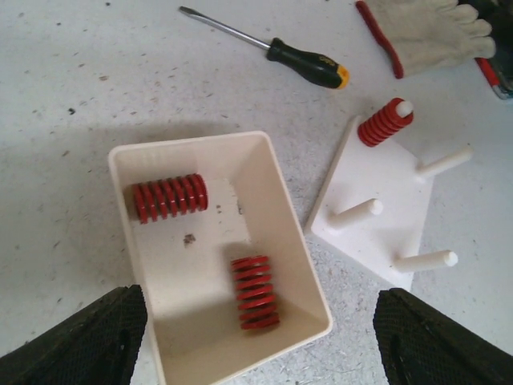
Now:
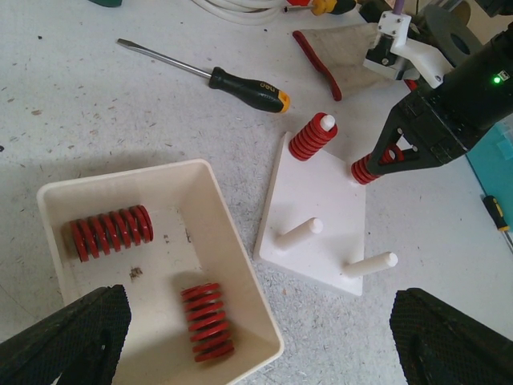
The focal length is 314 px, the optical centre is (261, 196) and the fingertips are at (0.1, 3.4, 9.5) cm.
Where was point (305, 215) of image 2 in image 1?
[361, 197]
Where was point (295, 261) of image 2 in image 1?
[346, 243]
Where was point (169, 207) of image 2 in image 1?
[223, 178]
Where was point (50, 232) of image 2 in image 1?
[119, 193]
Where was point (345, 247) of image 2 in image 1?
[399, 239]
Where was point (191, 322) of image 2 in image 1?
[239, 291]
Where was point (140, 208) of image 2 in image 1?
[197, 177]
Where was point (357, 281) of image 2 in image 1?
[406, 277]
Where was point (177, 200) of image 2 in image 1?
[232, 172]
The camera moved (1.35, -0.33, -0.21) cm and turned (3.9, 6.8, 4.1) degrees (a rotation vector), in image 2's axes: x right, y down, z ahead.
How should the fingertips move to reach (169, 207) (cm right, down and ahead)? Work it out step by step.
Same point in image 1: (223, 178)
Lens distortion: small
With the camera's turn undone = (223, 178) rotated by (-3.9, -6.8, -4.1) degrees = (184, 203)
Shift in x = 184 - 169 = 15 px
Pixels from centre = 184 - 261 = -77 px
Depth = (focal length * move right - pixels from centre * move ahead) / shift = (314 * 1.35 - (-77) * (-0.21)) / 15 = (423.9 - 16.17) / 15 = 407.73 / 15 = 27.2 cm
Right of the camera = (x - centre x) * depth / focal length = (169 - 261) * 27.2 / 314 = -8.0 cm
Down from the camera = (y - centre y) * depth / focal length = (207 - 196) * 27.2 / 314 = 1.0 cm
Offset = (right, down, depth) - fingertips = (-8.0, 1.0, 27.2) - (0.1, 3.4, 9.5) = (-8.1, -2.4, 17.7) cm
Between the fingers? no
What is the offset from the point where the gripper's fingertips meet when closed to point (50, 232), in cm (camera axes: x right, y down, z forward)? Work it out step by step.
Same point in image 1: (119, 193)
Lens distortion: small, but there's too little parallax to triangulate reliably
Depth by eye ~ 16.8 cm
Right of the camera ~ -11.5 cm
Down from the camera ~ 1.9 cm
Offset = (right, down, depth) - fingertips = (-11.5, 1.9, 16.8) - (0.1, 3.4, 9.5) = (-11.6, -1.5, 7.3) cm
Between the fingers? no
